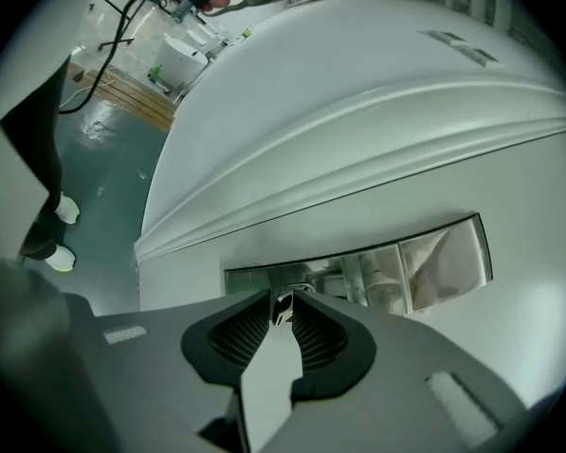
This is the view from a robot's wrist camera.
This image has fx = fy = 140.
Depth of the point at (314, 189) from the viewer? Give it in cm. 15.7 cm, roughly.
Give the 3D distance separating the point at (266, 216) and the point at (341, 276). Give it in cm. Roughly 11.7 cm in a straight line.
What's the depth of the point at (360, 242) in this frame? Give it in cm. The camera is 12.8 cm from the point at (360, 242).
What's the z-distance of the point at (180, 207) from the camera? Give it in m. It's roughly 0.289 m from the lens.
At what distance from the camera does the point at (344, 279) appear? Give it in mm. Its depth is about 123 mm.
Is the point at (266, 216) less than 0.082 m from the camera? no
